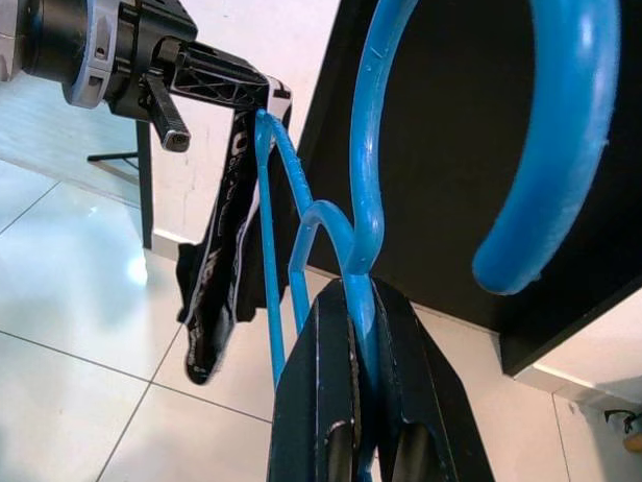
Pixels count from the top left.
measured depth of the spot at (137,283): 1077 mm
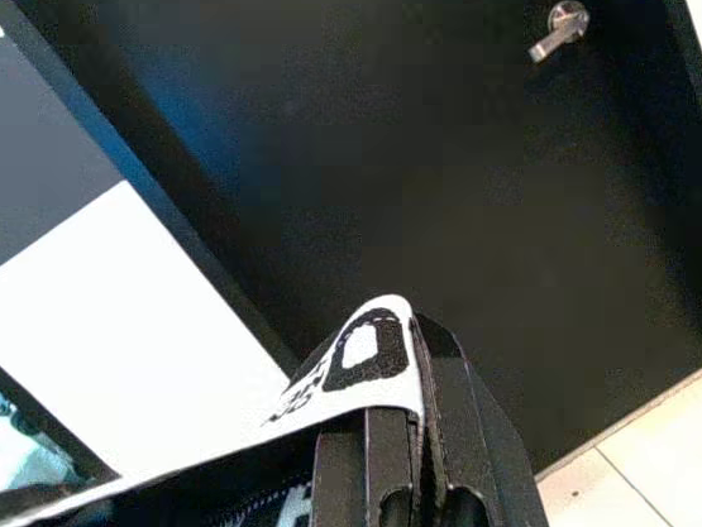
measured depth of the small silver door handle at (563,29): 863 mm
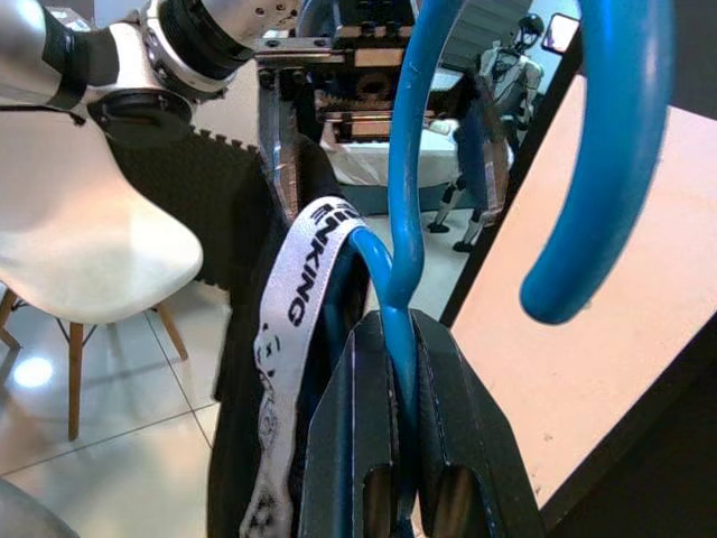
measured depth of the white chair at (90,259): 894 mm
